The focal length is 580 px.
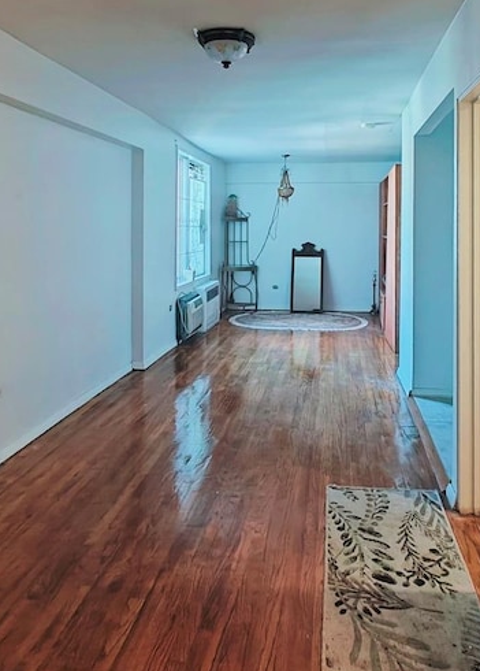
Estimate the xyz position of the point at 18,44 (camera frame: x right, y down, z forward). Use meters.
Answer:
(-1.26, -1.66, 3.18)

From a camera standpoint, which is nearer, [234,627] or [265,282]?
[234,627]

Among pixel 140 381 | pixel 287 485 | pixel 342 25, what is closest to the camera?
pixel 342 25

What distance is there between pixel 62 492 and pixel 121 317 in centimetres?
235

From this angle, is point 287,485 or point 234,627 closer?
point 234,627

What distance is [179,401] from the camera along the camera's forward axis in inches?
192

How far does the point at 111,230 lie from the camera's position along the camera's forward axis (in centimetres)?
509

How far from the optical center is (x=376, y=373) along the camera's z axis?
570cm

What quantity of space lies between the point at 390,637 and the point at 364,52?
288 cm

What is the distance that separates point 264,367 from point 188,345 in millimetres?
1316

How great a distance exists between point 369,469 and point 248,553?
110cm

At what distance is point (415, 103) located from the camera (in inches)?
162

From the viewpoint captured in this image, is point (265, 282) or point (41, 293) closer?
point (41, 293)

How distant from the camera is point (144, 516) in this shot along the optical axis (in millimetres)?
3066

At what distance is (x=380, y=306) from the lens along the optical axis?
826 cm

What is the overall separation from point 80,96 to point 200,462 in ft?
8.57

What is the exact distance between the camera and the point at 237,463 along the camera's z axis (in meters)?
3.67

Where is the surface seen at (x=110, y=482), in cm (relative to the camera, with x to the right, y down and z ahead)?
(-69, 77, 346)

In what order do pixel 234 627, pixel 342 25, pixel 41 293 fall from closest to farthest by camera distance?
1. pixel 234 627
2. pixel 342 25
3. pixel 41 293

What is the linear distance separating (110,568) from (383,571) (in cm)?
112

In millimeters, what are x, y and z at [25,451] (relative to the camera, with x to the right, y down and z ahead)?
(-1311, 670, 3944)

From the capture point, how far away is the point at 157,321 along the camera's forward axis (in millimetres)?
6190

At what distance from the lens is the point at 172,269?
6593 mm
